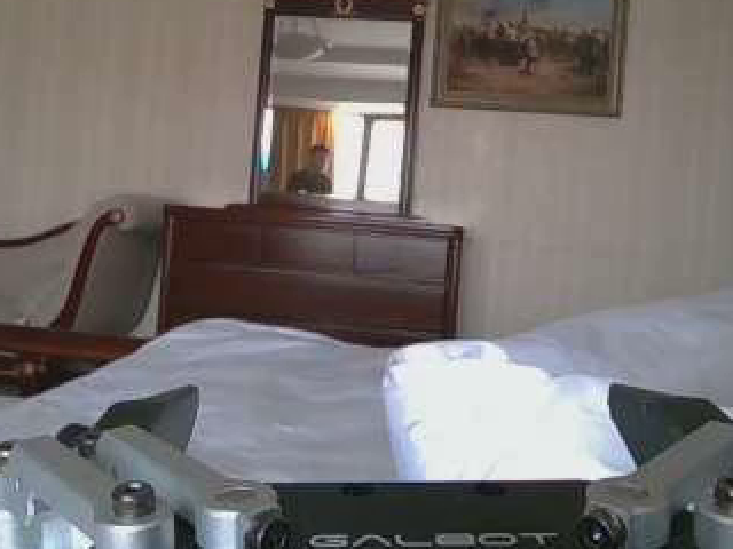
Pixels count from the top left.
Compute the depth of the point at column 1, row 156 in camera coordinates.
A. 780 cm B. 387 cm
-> B.
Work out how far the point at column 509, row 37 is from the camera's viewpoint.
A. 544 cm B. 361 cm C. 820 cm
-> B.
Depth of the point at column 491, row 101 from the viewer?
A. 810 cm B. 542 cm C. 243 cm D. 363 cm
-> D.
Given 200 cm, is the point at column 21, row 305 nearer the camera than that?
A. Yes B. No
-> B.
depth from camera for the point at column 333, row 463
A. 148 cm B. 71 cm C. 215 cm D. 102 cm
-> D.
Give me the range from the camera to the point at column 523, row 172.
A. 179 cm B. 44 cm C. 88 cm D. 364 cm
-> D.
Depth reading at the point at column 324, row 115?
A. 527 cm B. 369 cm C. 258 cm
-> B.
